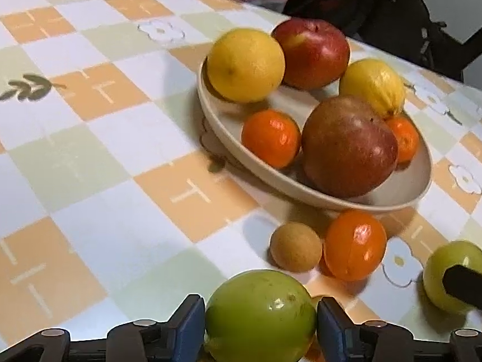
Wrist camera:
Question: Say someone nudges the plate at pixel [408, 182] straight away from the middle of the picture. Would it slide right or left?
Answer: right

Question: To keep the part of the plate at pixel [408, 182] in view, which half of the photo should you cover, the right or left?
Answer: left

